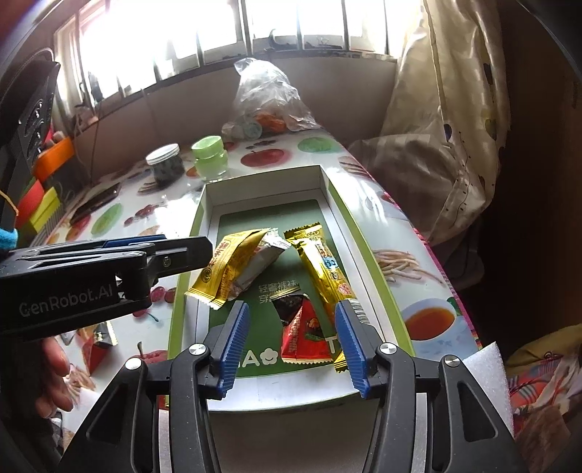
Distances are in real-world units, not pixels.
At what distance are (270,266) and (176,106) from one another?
60.3 centimetres

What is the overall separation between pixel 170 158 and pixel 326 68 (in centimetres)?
49.1

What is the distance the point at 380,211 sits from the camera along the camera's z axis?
0.241 m

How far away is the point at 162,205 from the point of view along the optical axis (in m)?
0.316

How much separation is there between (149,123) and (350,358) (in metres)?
0.747

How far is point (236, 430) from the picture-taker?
105mm

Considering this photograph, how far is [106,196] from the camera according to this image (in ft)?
1.236

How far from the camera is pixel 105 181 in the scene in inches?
19.29

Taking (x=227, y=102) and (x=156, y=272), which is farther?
(x=227, y=102)

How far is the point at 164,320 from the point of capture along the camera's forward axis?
6.80 inches

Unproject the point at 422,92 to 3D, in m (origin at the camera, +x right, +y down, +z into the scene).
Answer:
(0.382, -0.445, 0.444)

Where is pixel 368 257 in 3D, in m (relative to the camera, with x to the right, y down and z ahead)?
(0.059, 0.007, 0.160)

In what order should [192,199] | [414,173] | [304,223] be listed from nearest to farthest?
[304,223] < [192,199] < [414,173]

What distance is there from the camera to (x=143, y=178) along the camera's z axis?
1.389 feet

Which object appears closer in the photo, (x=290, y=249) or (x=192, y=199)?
(x=290, y=249)

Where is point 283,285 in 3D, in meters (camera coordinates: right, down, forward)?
(-0.005, 0.032, 0.187)

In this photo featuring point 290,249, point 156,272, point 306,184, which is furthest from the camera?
point 306,184

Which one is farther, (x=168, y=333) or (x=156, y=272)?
(x=168, y=333)

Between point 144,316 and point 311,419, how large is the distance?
17.3cm

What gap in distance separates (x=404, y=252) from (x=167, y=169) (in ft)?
1.341

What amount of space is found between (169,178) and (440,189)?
606 millimetres

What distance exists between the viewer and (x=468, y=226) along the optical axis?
41.3cm

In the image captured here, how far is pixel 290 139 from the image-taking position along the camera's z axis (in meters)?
0.448
